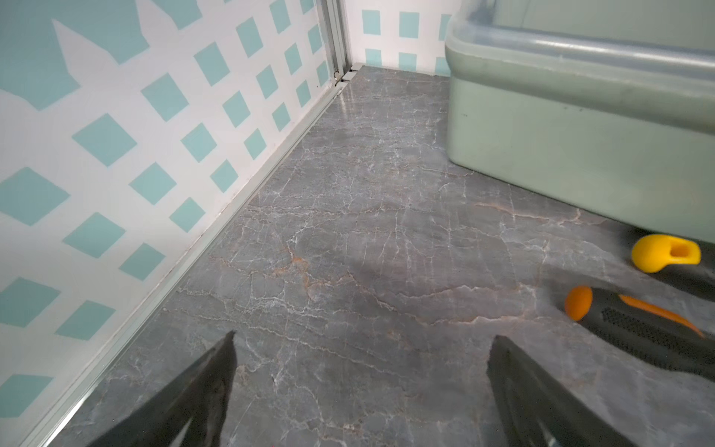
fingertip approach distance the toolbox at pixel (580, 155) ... 106 millimetres
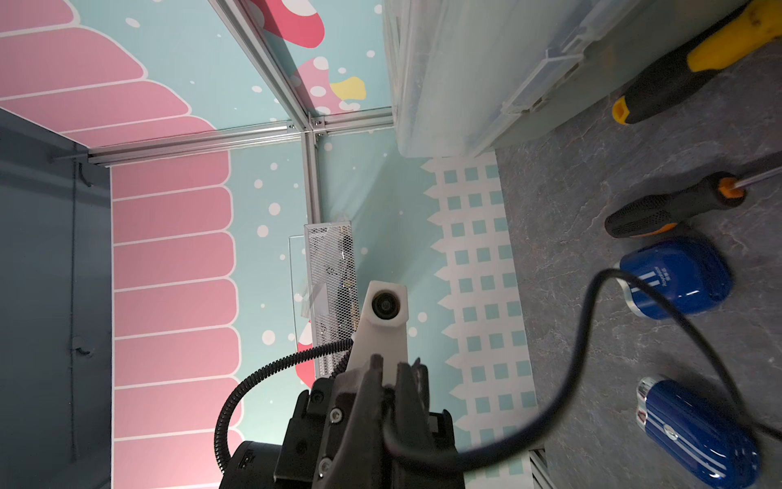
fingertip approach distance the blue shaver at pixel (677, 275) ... 115 millimetres
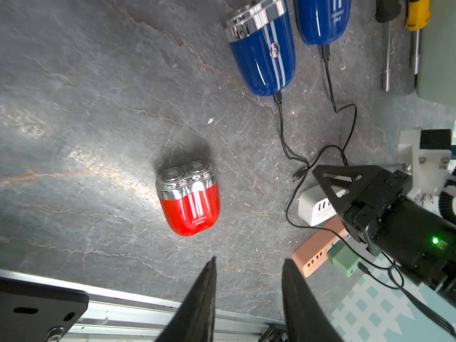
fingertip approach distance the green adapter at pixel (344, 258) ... 184 millimetres
